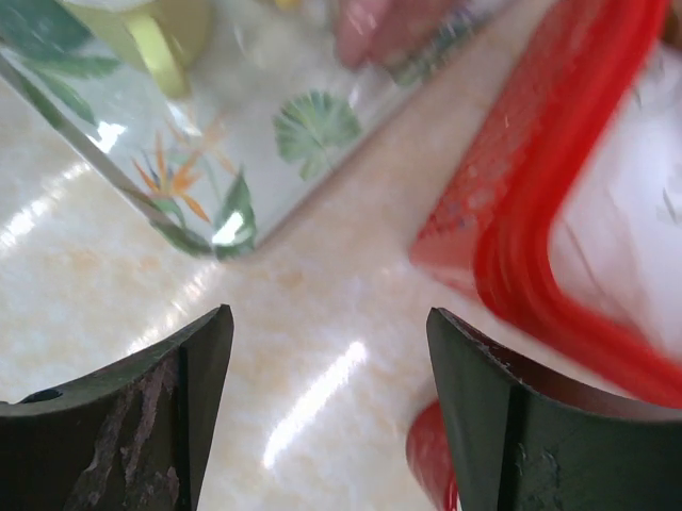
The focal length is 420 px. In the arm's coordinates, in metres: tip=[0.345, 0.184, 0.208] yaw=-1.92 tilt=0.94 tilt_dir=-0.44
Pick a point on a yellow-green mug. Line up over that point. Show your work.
Yellow-green mug: pixel (160, 36)
Where the gripper would land: (303, 299)
Offset right in the picture ≈ -0.086 m
Offset up in the picture ≈ 0.145 m
Picture right, in the arm's axes = (cos(yaw), sin(yaw)) = (cos(-1.92), sin(-1.92)) = (-0.342, -0.940)
Picture up, in the arm's axes = (-sin(yaw), cos(yaw)) = (0.940, -0.342)
Move = offset right * picture right + offset up * picture up = -0.086 * (-0.342, -0.940) + 0.145 * (0.940, -0.342) = (0.166, 0.031) m
Goal = tip + move = (0.345, 0.184) + (0.166, 0.031) = (0.511, 0.215) m
Length of the move = sqrt(0.166^2 + 0.031^2) = 0.169 m
Lined up to begin with (within 0.02 m)? 0.169 >= 0.02, so no
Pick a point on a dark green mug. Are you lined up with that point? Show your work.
Dark green mug: pixel (36, 27)
Where the gripper would land: (303, 299)
Offset right in the picture ≈ -0.183 m
Offset up in the picture ≈ 0.180 m
Picture right, in the arm's axes = (cos(yaw), sin(yaw)) = (cos(-1.92), sin(-1.92)) = (-0.342, -0.940)
Picture up, in the arm's axes = (-sin(yaw), cos(yaw)) = (0.940, -0.342)
Move = offset right * picture right + offset up * picture up = -0.183 * (-0.342, -0.940) + 0.180 * (0.940, -0.342) = (0.232, 0.110) m
Goal = tip + move = (0.345, 0.184) + (0.232, 0.110) = (0.577, 0.294) m
Length of the move = sqrt(0.232^2 + 0.110^2) = 0.257 m
Lined up (within 0.02 m)? 0.257 >= 0.02, so no
